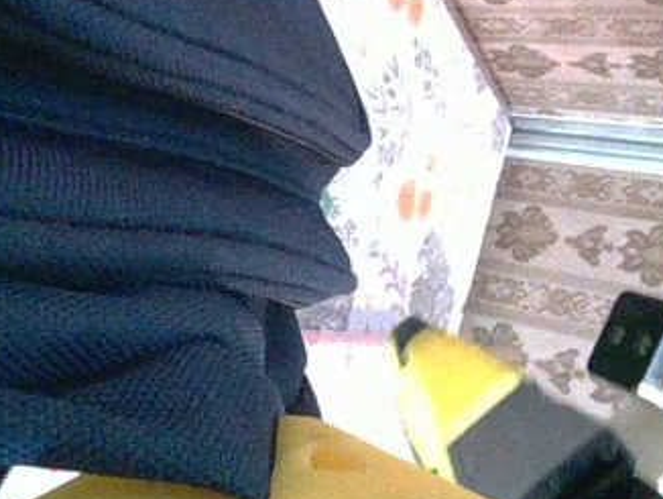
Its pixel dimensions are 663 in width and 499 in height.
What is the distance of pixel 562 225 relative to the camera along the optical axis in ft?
3.050

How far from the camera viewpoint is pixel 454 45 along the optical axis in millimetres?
725

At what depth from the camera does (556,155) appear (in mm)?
949

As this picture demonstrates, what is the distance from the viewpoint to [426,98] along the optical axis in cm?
69.0

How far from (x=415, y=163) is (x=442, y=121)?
0.212 ft

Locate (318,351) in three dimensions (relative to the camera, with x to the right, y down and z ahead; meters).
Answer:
(-0.010, 0.066, 0.538)

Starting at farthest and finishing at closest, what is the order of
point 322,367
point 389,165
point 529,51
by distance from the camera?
1. point 529,51
2. point 389,165
3. point 322,367

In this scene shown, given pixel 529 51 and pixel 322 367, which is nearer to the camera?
pixel 322 367

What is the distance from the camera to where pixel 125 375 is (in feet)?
0.254

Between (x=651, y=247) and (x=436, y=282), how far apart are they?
261 mm

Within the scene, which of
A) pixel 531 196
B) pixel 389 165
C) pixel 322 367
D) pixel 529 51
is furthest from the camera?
pixel 531 196

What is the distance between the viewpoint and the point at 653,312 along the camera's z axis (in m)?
0.341

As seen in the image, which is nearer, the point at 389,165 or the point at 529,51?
the point at 389,165

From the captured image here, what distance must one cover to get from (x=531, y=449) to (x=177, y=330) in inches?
9.39

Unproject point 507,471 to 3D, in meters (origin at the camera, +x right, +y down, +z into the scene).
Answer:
(0.061, 0.077, 0.296)

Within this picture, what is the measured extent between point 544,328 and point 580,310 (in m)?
0.043

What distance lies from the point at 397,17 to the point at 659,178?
0.429 metres

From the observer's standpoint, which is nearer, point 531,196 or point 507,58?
point 507,58

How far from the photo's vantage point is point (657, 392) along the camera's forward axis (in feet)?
1.083

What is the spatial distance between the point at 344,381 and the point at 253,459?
50.1 centimetres

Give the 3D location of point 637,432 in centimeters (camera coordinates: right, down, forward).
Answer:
(11.9, 7.1, 33.4)

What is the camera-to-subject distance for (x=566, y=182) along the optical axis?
3.099ft

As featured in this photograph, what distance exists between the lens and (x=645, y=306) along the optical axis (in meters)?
0.349
